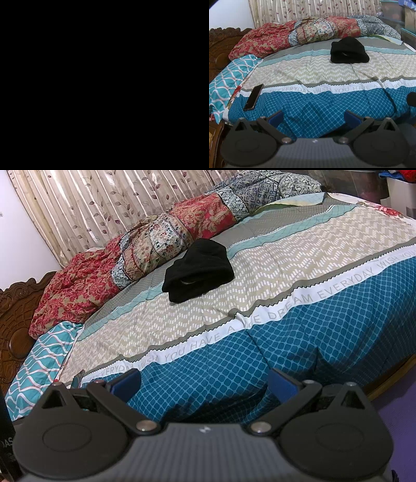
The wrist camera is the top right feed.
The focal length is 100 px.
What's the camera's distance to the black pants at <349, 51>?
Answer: 439 millimetres
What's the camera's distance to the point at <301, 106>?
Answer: 295 millimetres
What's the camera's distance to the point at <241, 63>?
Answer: 625 millimetres
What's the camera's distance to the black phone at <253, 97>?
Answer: 402 millimetres
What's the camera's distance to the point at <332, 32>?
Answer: 728 millimetres
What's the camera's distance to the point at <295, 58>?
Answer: 625 millimetres
